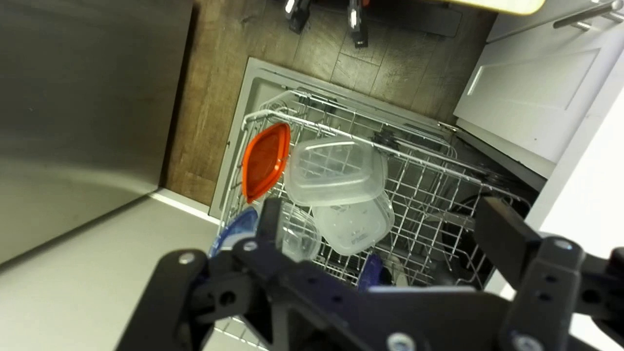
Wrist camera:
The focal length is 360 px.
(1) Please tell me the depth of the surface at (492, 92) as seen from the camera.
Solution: 34 in
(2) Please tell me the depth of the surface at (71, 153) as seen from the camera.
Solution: 37 in
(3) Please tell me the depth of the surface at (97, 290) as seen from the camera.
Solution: 37 in
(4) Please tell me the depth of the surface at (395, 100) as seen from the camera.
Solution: 49 in
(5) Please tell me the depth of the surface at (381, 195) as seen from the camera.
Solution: 29 in
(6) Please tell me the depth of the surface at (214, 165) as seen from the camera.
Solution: 57 in
